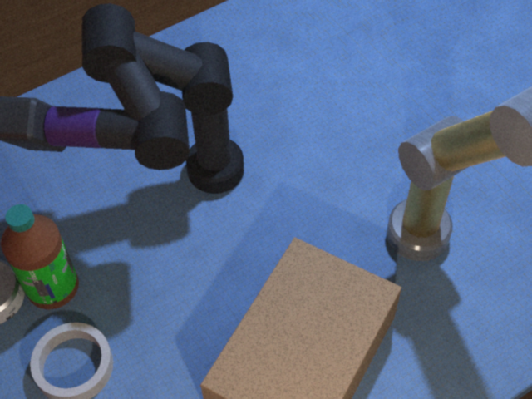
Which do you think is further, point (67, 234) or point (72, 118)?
point (67, 234)

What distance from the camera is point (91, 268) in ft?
3.653

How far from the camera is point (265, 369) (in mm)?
940

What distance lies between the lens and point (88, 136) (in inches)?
37.90

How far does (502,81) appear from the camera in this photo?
1.286 meters

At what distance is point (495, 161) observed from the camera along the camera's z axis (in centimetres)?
120.1

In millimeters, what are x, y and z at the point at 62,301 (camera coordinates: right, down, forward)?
(-261, 131, 1075)

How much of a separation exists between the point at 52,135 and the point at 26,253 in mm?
140

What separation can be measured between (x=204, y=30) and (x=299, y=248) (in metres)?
0.491

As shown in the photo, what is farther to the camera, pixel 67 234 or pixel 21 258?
pixel 67 234

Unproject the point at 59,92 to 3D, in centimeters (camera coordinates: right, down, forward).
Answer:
(-31.8, -16.4, 128.9)

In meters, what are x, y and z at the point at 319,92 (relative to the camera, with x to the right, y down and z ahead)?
(0.082, -0.163, 1.280)

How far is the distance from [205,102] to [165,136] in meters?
0.120

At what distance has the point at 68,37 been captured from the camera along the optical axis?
244.1 cm

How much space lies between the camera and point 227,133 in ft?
3.649

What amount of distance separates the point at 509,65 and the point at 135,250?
0.647 metres

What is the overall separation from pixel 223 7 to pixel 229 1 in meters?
0.018

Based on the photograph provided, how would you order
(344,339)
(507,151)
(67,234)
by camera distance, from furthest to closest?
1. (67,234)
2. (344,339)
3. (507,151)

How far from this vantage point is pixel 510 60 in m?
1.311

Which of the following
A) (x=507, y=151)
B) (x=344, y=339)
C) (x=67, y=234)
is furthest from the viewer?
(x=67, y=234)

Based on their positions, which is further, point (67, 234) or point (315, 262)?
point (67, 234)

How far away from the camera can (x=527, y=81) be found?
128.6 cm

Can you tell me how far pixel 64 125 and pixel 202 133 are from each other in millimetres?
196
